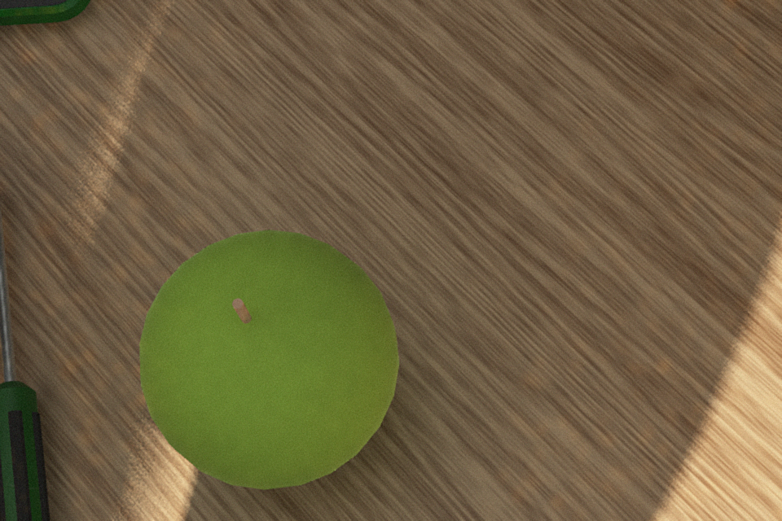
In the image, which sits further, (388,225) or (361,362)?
(388,225)

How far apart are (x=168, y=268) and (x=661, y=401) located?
5.74 inches

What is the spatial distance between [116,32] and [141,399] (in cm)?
12.2

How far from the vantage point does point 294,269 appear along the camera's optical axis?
0.33 metres

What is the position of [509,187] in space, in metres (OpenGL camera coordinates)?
(0.034, 0.021, -0.396)

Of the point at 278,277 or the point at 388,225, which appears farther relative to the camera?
the point at 388,225

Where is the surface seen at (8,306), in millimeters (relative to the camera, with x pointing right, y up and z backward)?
(-109, -13, -389)

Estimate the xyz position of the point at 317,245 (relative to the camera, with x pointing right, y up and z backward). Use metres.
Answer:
(-0.018, 0.004, -0.342)

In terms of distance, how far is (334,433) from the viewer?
32.8 cm

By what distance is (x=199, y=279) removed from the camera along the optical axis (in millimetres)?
332

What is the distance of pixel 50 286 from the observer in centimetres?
39.9

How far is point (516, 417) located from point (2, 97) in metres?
0.19

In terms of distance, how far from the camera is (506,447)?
1.205 ft

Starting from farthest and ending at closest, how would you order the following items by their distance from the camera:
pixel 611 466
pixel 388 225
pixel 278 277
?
pixel 388 225 → pixel 611 466 → pixel 278 277

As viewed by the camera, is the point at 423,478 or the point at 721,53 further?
the point at 721,53

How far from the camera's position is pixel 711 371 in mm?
370

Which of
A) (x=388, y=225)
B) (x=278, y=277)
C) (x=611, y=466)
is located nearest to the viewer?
(x=278, y=277)

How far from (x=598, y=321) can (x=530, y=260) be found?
0.086 ft

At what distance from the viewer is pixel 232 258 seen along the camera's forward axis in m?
0.33

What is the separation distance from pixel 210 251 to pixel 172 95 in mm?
95

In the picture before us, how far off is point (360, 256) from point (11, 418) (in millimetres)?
107

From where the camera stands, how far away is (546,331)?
37.9 cm

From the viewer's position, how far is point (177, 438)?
0.33m
